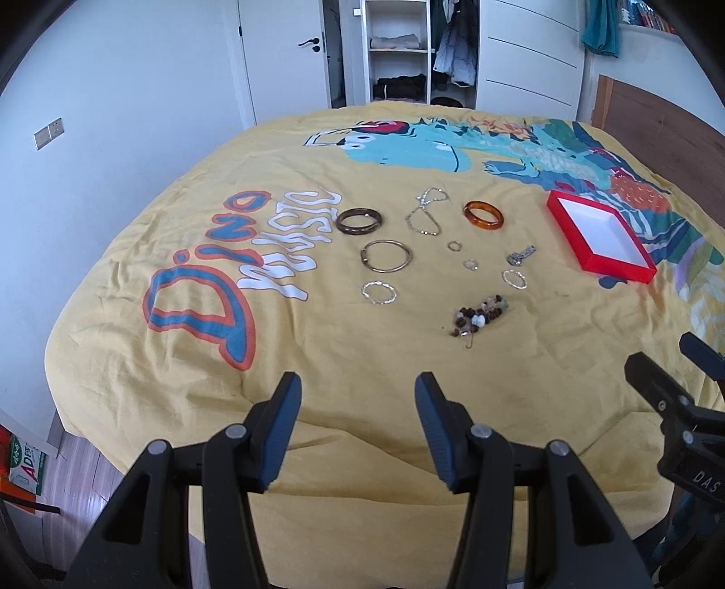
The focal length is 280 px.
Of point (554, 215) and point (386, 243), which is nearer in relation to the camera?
point (386, 243)

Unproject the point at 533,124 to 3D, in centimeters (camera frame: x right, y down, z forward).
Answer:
(82.5, -85.7, 91.2)

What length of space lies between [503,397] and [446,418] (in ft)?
0.629

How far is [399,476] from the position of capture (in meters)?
0.185

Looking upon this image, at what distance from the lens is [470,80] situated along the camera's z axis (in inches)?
45.01

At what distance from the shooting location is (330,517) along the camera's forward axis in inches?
5.46

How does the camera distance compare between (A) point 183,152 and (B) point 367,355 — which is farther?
(A) point 183,152

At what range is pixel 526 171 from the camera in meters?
0.568

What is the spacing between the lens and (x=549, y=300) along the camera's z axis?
1.016 feet

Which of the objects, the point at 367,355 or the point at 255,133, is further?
the point at 255,133

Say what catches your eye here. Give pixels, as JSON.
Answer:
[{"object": "silver chain", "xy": [422, 212]}, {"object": "floor", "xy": [76, 466]}, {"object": "amber bangle", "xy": [482, 214]}, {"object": "beaded bracelet", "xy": [480, 316]}, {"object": "dark bangle", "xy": [358, 221]}, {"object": "thin gold hoop", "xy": [387, 255]}]

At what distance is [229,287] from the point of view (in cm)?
33.5

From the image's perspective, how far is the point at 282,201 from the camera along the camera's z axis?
48.1cm

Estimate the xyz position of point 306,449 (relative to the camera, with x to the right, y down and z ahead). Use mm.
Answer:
(-41, 114, 197)

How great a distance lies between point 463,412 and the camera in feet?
0.282

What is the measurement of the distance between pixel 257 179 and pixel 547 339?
641mm

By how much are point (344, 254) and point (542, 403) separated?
1.004ft

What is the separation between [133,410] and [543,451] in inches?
14.21
